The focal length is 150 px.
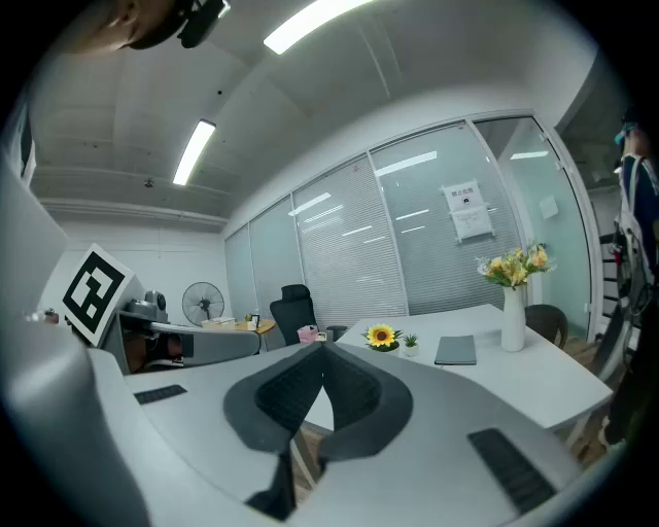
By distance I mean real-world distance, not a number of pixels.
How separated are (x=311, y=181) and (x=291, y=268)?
1143 mm

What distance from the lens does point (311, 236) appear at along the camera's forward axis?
184.7cm

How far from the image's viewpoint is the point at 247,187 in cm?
255.4

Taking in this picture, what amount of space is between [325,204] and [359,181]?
0.461 m

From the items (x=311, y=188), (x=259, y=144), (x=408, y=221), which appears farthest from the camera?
(x=259, y=144)

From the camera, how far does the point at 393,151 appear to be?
4.398 ft

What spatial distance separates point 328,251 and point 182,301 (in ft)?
8.397

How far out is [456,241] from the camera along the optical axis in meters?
1.092

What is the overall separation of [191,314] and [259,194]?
234.4 cm

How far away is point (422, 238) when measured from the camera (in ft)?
4.088

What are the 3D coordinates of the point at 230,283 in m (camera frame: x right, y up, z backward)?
(-1.950, -0.403, -2.858)

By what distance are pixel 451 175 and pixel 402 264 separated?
95.7 centimetres

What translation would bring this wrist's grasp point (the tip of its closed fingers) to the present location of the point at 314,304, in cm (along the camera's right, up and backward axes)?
(-13.5, -43.2, -171.9)

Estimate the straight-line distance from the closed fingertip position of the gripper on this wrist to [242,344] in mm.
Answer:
78

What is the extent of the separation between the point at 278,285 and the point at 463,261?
2140 mm

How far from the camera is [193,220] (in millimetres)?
2306

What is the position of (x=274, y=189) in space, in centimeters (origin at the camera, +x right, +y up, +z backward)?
(-79.2, 112.6, -218.1)

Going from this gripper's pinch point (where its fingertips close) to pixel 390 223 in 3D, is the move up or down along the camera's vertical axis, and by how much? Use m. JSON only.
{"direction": "up", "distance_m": 0.429}

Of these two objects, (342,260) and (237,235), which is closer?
(342,260)

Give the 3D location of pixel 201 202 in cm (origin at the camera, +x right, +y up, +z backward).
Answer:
(-272.3, 134.1, -272.9)

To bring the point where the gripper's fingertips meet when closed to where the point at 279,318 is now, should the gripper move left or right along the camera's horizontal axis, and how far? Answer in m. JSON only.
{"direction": "left", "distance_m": 0.447}

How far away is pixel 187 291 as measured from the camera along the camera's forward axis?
2135 millimetres

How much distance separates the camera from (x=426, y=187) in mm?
1207

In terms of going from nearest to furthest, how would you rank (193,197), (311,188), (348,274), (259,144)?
1. (348,274)
2. (311,188)
3. (259,144)
4. (193,197)

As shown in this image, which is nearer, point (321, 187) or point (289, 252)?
point (321, 187)

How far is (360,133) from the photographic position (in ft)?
4.951
